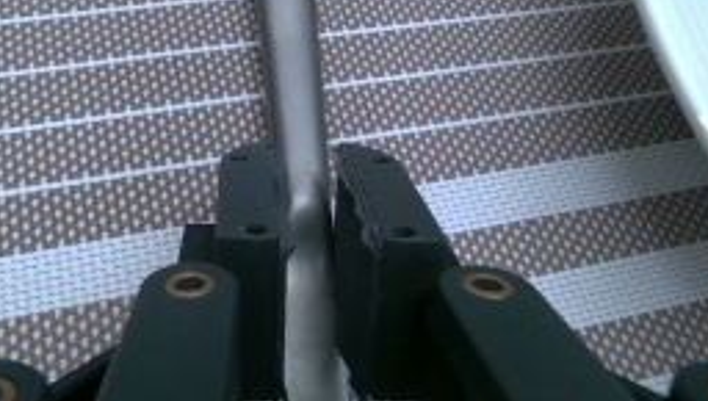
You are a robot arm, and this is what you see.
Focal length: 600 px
**Find the distance between the striped placemat at x=98, y=81 and the camera. No need to be exact.**
11 cm

**Could you estimate how far pixel x=253, y=87 is from the camera? No need to be exact.**
12 cm

**Who is nearer to the camera, pixel x=416, y=391 or pixel x=634, y=258?**
Pixel x=416, y=391

**How far back from the lens is pixel x=449, y=76? No need to be exact.**
13 cm

**Let me know the depth of pixel x=626, y=100. No need to be exact.**
14 cm

